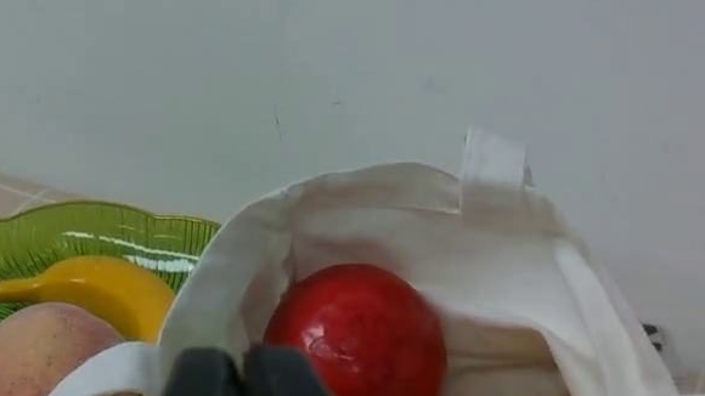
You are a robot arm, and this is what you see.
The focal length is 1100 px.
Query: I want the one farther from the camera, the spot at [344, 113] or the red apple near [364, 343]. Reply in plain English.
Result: Of the spot at [344, 113] and the red apple near [364, 343], the more remote from the camera is the spot at [344, 113].
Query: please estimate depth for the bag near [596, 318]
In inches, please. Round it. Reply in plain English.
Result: The distance between the lens and the bag near [596, 318] is 18 inches.
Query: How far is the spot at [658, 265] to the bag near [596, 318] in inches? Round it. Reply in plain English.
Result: The estimated distance from the bag near [596, 318] to the spot at [658, 265] is 7 inches.
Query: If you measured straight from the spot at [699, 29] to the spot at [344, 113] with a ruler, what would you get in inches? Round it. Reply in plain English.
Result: Going straight from the spot at [699, 29] to the spot at [344, 113] covers 8 inches.
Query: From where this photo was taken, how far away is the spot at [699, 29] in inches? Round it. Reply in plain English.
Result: The camera sees the spot at [699, 29] at a depth of 22 inches.
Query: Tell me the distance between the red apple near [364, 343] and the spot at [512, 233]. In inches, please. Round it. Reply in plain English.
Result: The distance separating the red apple near [364, 343] and the spot at [512, 233] is roughly 3 inches.
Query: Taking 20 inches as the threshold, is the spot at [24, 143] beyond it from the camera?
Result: yes
